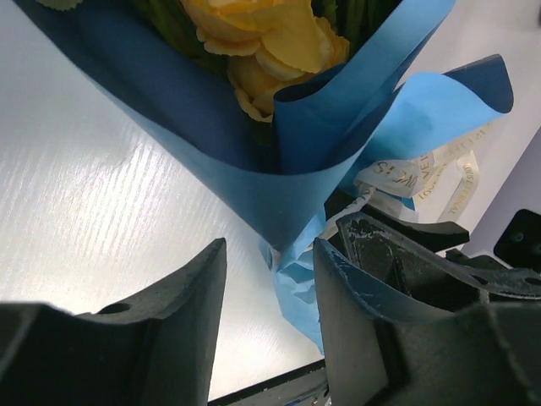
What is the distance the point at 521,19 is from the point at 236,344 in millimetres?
486

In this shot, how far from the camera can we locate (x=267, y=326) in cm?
32.6

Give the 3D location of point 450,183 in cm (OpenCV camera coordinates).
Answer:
(25.5, -2.9, 47.4)

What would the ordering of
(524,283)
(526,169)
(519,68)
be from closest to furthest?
(524,283)
(519,68)
(526,169)

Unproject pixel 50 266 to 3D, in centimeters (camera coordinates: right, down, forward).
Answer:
(-11.3, 3.1, 15.7)

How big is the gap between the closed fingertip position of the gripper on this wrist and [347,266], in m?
0.052

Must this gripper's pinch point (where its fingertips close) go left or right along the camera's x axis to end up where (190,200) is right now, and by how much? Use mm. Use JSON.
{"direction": "left", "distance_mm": 50}

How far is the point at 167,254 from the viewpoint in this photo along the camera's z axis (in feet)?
0.657

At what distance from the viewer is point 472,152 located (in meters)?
0.474

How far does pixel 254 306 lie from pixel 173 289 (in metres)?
0.220

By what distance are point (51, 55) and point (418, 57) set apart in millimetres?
263

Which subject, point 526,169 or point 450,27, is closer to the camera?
point 450,27

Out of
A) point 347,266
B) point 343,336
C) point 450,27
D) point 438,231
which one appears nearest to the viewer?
point 343,336

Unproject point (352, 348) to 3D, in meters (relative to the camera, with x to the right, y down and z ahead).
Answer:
(0.017, 0.034, 0.074)

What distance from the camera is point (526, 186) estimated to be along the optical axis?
30.02 inches

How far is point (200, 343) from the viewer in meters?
0.092

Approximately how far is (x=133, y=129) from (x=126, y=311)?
11.0cm

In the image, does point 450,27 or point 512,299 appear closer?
point 512,299

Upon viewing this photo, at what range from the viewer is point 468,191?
21.37 inches

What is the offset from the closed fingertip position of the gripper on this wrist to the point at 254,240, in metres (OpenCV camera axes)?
(-0.015, 0.011, 0.097)

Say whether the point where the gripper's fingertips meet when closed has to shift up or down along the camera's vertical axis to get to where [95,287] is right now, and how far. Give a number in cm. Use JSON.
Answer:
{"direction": "down", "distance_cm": 3.0}

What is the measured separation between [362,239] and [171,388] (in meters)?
0.115

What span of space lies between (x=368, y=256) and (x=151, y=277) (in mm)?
132

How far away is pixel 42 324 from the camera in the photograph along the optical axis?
0.112 feet

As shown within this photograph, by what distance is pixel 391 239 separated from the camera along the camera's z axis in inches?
6.24

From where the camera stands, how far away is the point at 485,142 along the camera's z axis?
500 mm

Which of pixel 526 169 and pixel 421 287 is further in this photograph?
pixel 526 169
